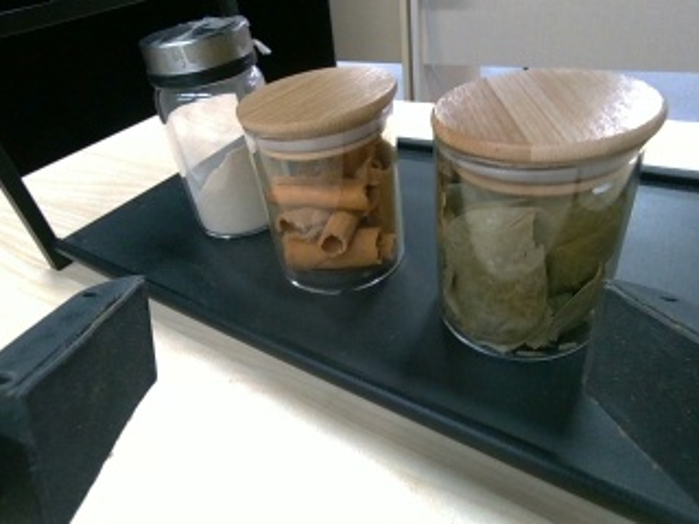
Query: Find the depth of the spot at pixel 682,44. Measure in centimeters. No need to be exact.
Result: The camera is 125 cm from the spot at pixel 682,44.
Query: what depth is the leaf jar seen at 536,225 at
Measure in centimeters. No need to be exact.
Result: It's roughly 15 cm from the lens.
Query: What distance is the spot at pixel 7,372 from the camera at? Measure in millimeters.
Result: Depth: 59 mm.
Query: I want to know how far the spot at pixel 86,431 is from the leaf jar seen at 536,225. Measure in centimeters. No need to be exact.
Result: The distance is about 13 cm.
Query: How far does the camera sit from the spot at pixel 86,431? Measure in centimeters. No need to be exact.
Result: Close to 7 cm.
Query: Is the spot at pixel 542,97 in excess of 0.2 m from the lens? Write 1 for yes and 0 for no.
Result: 0
